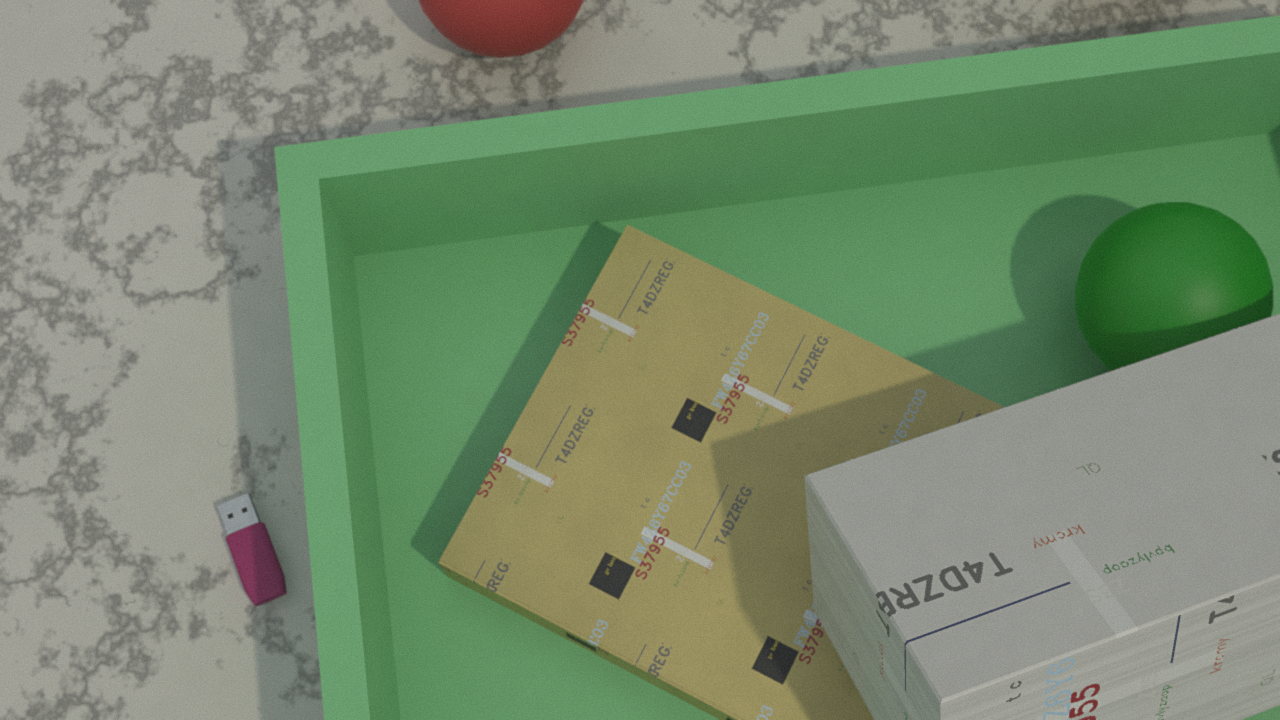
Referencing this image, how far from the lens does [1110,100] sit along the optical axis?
1.882 ft

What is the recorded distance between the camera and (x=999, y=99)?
1.834 ft

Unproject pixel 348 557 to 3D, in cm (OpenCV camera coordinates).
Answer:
(-9.1, 6.1, 50.1)

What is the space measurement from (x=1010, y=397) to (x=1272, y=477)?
132mm

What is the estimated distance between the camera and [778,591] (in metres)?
0.543

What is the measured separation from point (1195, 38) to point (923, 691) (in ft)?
0.848

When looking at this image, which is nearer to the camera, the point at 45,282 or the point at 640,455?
the point at 640,455

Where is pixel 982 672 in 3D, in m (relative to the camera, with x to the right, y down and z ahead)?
(0.092, 0.084, 0.435)

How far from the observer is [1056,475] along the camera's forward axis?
48.3 cm

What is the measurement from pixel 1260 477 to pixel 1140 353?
86 millimetres

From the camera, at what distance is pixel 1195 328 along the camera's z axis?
0.539 metres

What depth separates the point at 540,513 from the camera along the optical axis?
0.550 meters

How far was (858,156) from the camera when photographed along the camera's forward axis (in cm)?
58.8

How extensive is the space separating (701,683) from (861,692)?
5.5 centimetres

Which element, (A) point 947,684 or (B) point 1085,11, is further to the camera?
(B) point 1085,11

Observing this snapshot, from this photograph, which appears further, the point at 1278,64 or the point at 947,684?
the point at 1278,64

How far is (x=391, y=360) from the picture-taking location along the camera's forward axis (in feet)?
1.955
